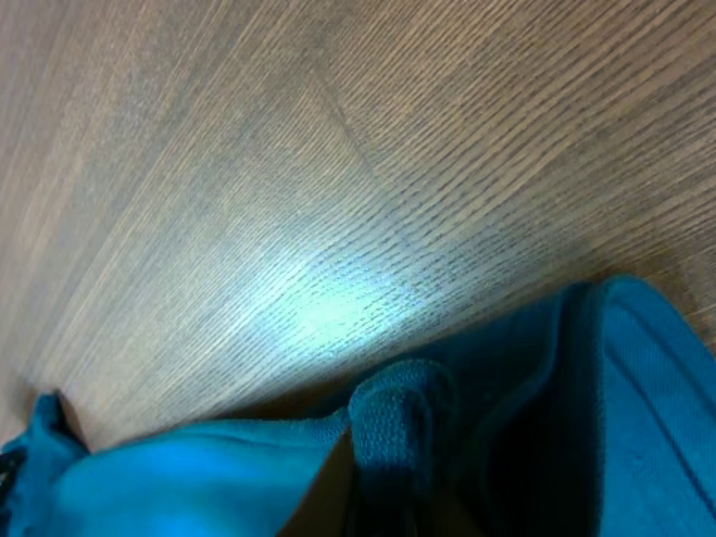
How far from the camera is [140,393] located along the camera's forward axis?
369 millimetres

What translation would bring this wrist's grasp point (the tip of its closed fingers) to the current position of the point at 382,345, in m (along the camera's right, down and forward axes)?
(0.006, 0.001, 0.128)

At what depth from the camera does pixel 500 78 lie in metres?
0.168

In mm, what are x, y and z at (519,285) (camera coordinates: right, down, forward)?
(61, 6, 178)

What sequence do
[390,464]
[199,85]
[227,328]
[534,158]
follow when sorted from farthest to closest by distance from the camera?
[227,328]
[199,85]
[534,158]
[390,464]

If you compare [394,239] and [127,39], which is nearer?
[394,239]

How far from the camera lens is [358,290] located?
0.740 feet

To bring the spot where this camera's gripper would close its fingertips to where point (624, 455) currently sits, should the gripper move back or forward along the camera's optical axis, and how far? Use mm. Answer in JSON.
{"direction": "forward", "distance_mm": 57}

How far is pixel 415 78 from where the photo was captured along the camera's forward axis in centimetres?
18.8

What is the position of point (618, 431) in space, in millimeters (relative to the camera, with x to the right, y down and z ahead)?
(85, 53, 152)

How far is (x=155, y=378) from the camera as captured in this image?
13.84 inches

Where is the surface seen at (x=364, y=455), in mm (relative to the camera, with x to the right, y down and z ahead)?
(1, 29, 75)

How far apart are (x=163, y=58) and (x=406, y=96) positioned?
0.539 feet

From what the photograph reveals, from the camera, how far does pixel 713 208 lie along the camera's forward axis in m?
0.137

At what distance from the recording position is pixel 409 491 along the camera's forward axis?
6.6 cm

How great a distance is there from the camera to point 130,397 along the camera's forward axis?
38.0cm

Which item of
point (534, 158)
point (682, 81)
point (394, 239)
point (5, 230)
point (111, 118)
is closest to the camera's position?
point (682, 81)

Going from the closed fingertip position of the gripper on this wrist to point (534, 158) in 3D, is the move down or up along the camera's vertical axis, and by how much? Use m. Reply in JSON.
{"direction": "up", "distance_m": 0.073}

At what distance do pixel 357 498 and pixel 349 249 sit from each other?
0.538 ft

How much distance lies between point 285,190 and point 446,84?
9.7 cm

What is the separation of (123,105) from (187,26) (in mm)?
79

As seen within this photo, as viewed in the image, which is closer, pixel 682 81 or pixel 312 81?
pixel 682 81

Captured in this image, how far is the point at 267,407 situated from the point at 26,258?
0.307m

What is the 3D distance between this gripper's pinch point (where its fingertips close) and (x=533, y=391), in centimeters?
8.2

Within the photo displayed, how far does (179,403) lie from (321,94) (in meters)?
0.234

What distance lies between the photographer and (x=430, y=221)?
7.73 inches

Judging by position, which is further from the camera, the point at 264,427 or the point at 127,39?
the point at 127,39
